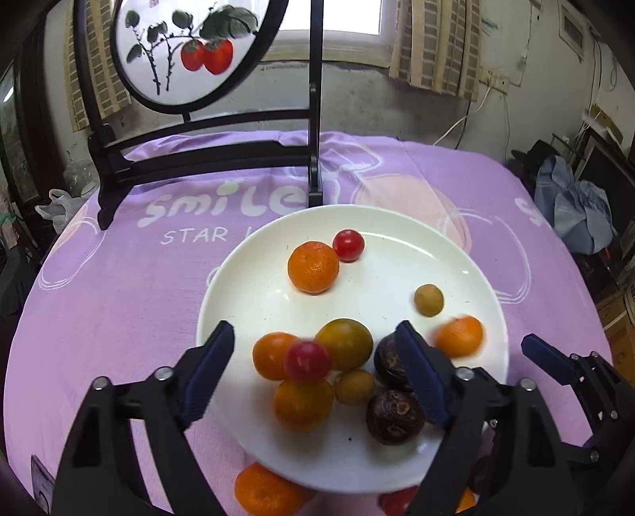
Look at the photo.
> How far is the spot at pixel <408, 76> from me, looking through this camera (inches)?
22.2 in
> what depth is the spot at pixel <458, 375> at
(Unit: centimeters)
6.9 cm
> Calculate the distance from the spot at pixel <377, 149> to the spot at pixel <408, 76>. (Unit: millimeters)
465 mm
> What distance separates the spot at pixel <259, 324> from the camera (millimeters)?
196 mm
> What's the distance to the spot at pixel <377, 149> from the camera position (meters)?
0.385 m
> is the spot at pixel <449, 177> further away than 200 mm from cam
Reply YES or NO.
YES
